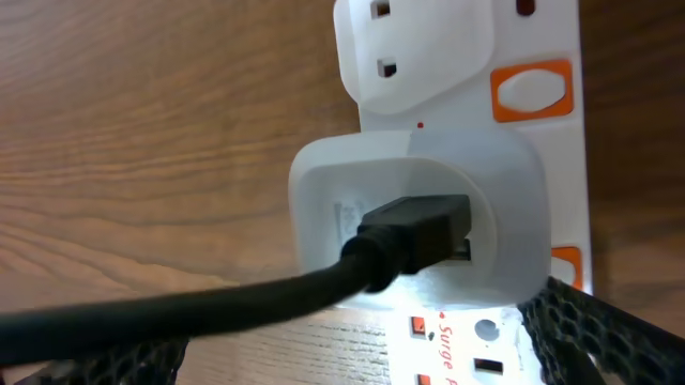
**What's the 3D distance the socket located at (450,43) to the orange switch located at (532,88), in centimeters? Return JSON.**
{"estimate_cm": 2.6}

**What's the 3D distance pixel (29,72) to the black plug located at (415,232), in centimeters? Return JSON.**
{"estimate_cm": 33.0}

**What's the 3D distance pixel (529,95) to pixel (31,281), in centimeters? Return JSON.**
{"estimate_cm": 40.7}

